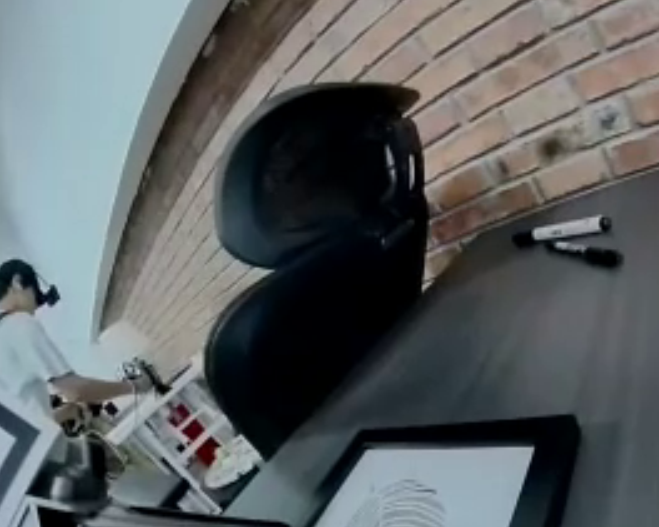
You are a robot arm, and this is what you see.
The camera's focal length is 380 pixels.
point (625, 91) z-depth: 42 centimeters.
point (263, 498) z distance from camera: 27 centimeters.
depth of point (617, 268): 25 centimeters.
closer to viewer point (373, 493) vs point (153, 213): Point (373, 493).
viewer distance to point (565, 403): 16 centimeters.
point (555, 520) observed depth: 10 centimeters.
